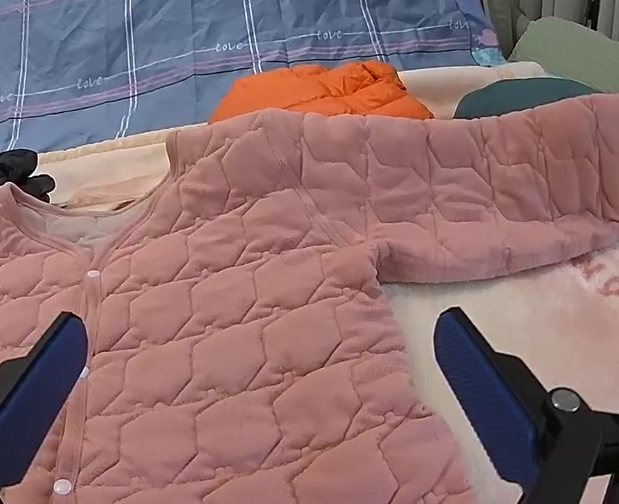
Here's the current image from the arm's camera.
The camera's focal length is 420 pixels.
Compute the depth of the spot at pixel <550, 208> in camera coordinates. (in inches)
12.7 in
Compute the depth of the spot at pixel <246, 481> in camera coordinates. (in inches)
8.0 in
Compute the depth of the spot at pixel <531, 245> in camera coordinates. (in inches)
12.3 in
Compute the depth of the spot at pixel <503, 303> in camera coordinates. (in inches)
11.7 in
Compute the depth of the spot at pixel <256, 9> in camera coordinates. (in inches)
36.2 in
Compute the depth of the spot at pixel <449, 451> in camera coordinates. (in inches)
7.9 in
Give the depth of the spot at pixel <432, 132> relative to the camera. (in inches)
13.4 in
